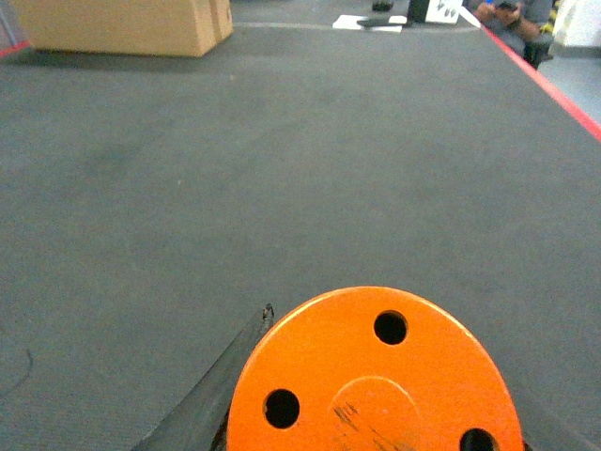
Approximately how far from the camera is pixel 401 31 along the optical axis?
1.158m

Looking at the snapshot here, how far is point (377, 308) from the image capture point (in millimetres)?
66

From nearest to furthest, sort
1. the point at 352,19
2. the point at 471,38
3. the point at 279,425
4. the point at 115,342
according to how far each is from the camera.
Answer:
the point at 279,425
the point at 115,342
the point at 471,38
the point at 352,19

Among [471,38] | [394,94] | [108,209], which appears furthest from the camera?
[471,38]

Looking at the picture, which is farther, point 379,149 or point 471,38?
point 471,38

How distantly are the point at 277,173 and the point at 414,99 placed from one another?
38.4 cm

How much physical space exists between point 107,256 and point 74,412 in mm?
167

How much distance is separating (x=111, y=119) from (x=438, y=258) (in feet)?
1.957

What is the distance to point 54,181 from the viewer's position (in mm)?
507

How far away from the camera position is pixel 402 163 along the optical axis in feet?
1.820

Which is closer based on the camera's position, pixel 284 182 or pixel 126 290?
pixel 126 290

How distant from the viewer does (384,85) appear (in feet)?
2.636

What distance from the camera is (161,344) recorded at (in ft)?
1.035

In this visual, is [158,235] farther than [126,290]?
Yes

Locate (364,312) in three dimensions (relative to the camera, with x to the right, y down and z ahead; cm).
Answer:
(1.0, 1.4, 6.6)

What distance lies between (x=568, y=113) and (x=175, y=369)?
795 millimetres

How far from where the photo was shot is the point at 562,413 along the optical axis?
273 mm

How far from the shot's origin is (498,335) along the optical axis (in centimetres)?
32.5

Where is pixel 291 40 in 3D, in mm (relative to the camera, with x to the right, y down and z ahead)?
(-45, -551, 1070)

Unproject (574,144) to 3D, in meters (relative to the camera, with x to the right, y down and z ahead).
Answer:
(0.431, -0.146, 0.606)

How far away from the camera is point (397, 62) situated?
0.932m

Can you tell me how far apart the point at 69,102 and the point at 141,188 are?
0.377 meters

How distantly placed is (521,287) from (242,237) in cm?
29.1
